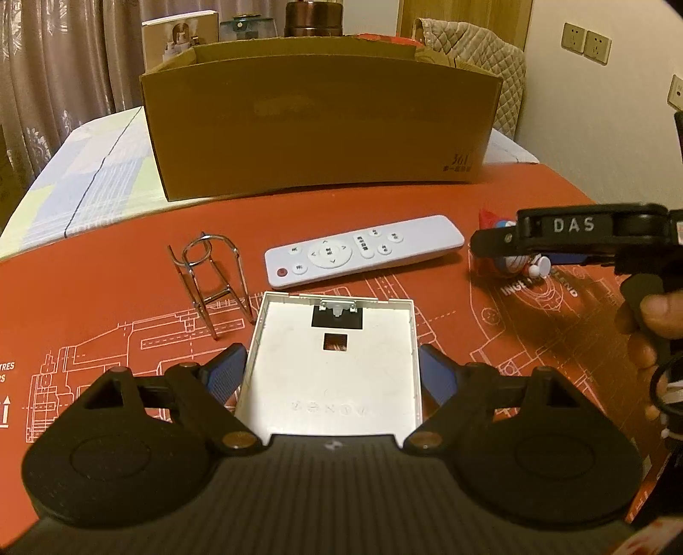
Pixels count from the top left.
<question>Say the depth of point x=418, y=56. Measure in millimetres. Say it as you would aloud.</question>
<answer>Three hundred seventy-eight millimetres</answer>
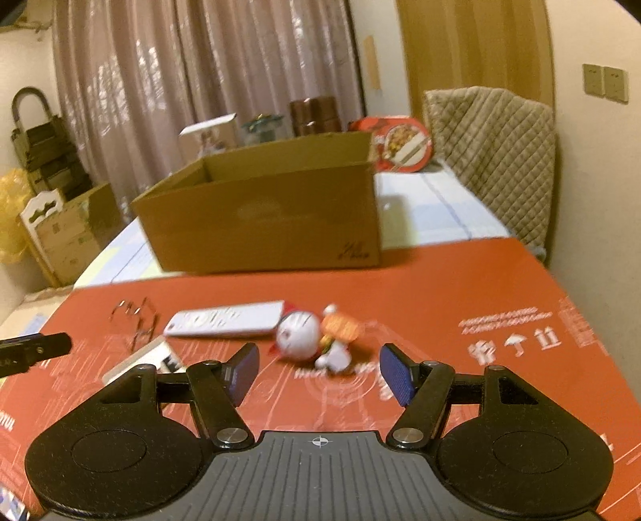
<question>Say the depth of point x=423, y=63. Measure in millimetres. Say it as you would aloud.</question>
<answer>Five hundred eighty millimetres</answer>
